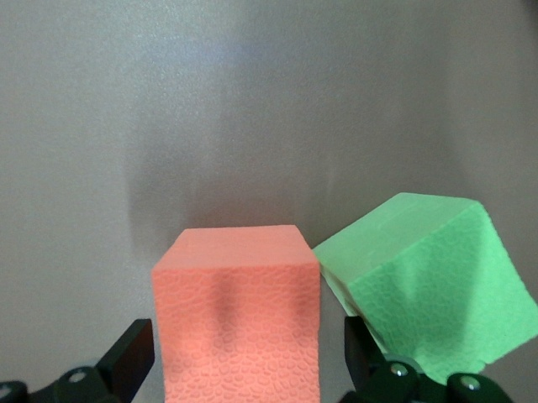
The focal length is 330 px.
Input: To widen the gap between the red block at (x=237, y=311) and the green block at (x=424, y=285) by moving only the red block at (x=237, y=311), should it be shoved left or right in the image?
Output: Left
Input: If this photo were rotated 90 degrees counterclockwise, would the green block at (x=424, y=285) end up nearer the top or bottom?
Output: Top
